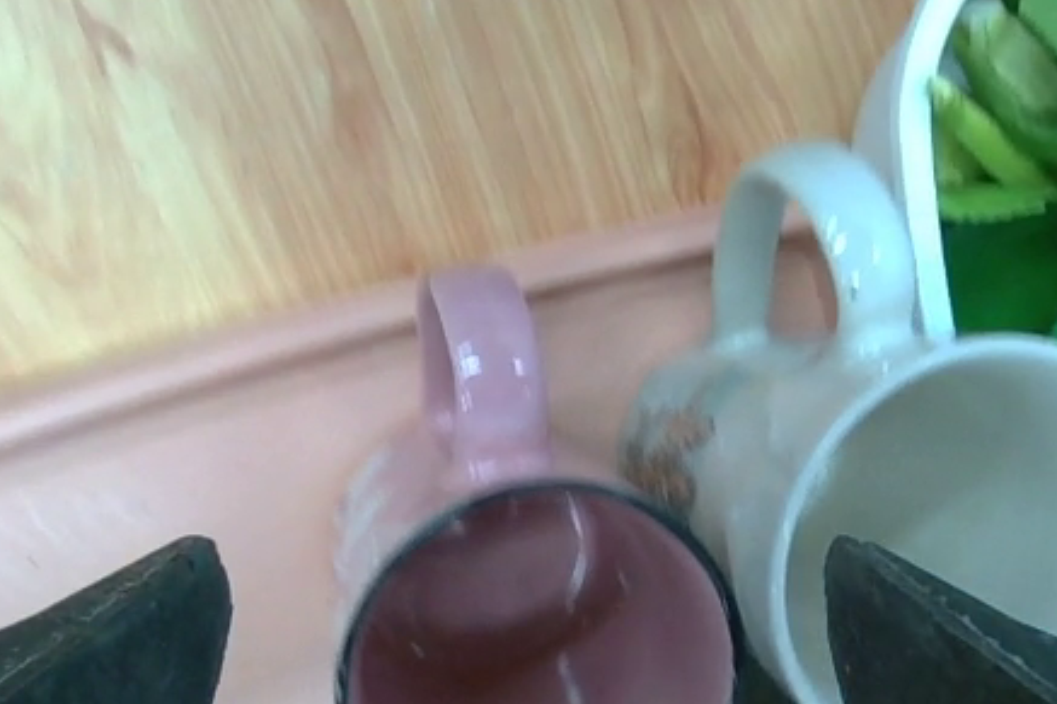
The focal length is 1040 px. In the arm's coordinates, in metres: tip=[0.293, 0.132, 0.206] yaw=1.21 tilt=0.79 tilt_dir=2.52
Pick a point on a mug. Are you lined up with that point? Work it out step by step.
Mug: at (543, 615)
Where the gripper would land, going straight down: (437, 504)
Offset right in the picture ≈ 0.049 m
Offset up in the picture ≈ -0.057 m
Picture right, in the arm's axes = (cos(yaw), sin(yaw)) = (cos(1.21), sin(1.21)) = (0.353, 0.936)
Picture up, in the arm's axes = (-sin(yaw), cos(yaw)) = (-0.936, 0.353)
Move = offset right * picture right + offset up * picture up = 0.049 * (0.353, 0.936) + (-0.057) * (-0.936, 0.353) = (0.071, 0.026) m
New position = tip + move = (0.293, 0.132) + (0.071, 0.026) = (0.364, 0.158) m
Length of the move = sqrt(0.071^2 + 0.026^2) = 0.076 m
Lined up (within 0.02 m)? 0.076 >= 0.02, so no
